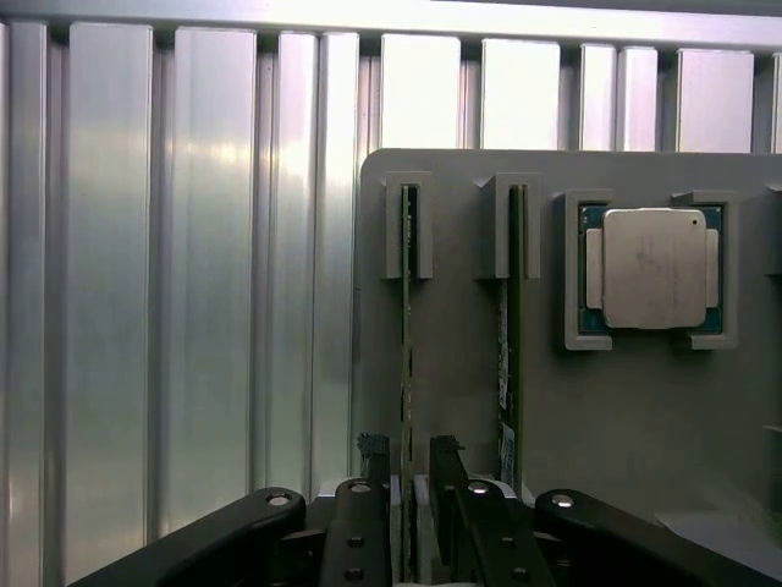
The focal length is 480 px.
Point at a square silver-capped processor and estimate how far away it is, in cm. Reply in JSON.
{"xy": [653, 245], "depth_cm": 17.0}
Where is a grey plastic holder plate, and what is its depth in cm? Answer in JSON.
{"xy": [650, 424], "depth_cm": 18.6}
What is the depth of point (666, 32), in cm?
19.1
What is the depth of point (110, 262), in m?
0.184
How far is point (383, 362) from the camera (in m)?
0.183
